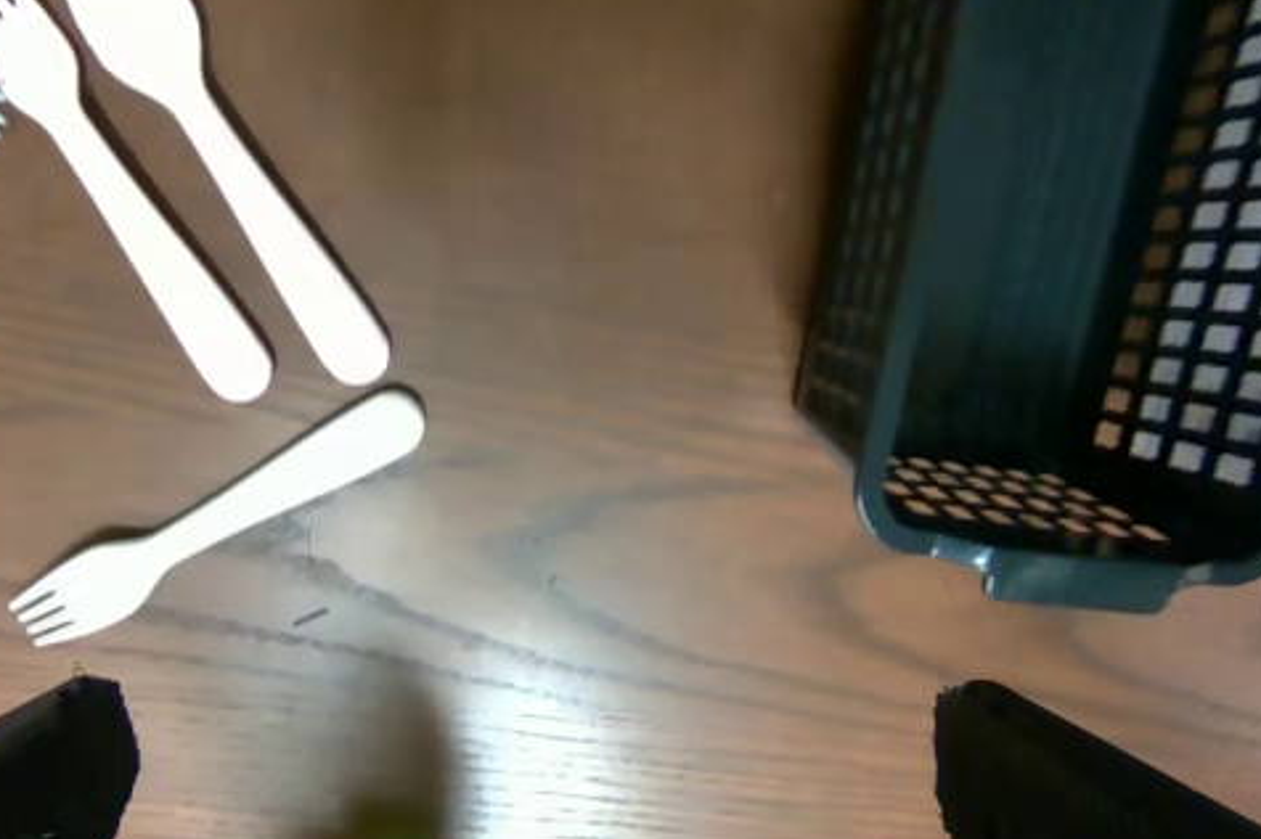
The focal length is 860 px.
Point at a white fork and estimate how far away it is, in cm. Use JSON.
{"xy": [94, 591], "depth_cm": 29.7}
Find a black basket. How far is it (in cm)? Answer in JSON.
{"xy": [1082, 345], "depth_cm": 30.3}
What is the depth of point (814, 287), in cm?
29.8
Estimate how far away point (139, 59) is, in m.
0.26
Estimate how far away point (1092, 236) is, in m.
0.30
